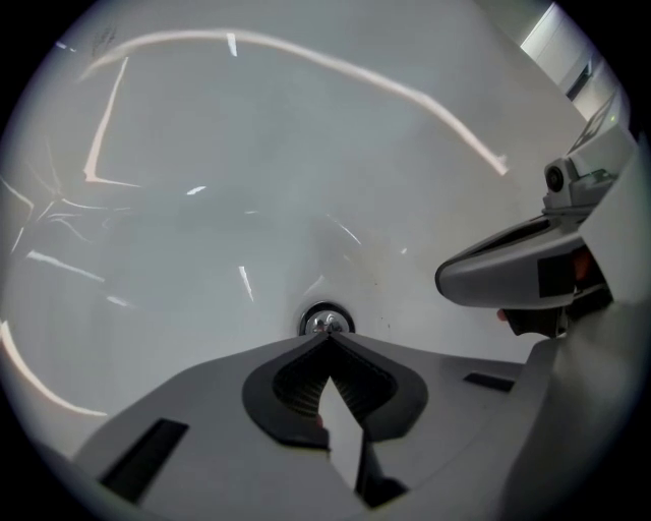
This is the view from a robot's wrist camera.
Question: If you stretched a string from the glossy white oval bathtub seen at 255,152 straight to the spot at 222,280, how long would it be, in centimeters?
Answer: About 13.7 centimeters apart.

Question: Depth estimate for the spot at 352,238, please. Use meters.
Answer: Its depth is about 0.185 meters.

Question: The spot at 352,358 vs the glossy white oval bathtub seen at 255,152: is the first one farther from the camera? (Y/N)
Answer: N

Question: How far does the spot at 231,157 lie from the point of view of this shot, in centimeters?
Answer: Somewhere near 12.8 centimeters.

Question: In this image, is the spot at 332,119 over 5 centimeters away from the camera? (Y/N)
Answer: Y

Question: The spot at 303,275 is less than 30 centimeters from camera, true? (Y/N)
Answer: Y

